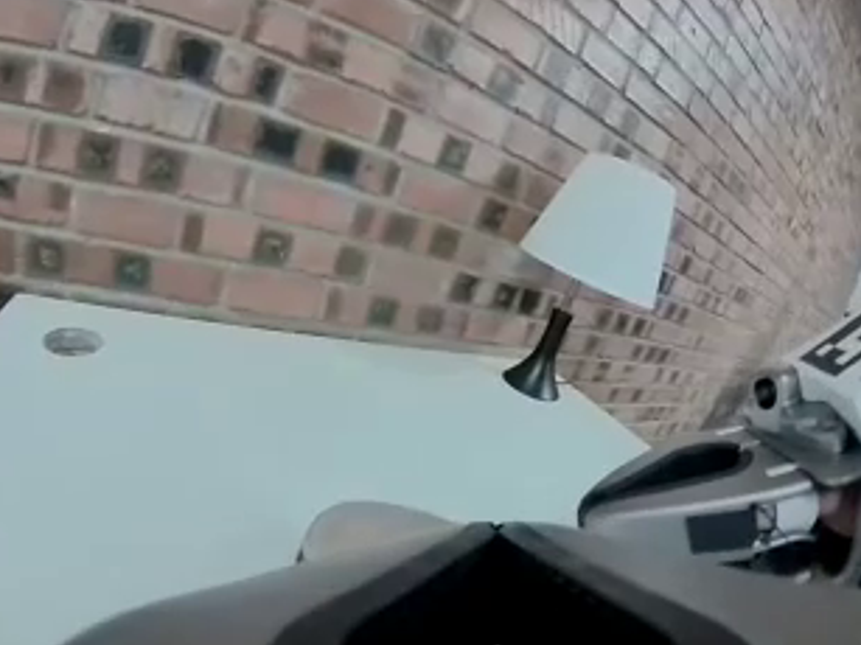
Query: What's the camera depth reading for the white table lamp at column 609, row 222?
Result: 53.0 cm.
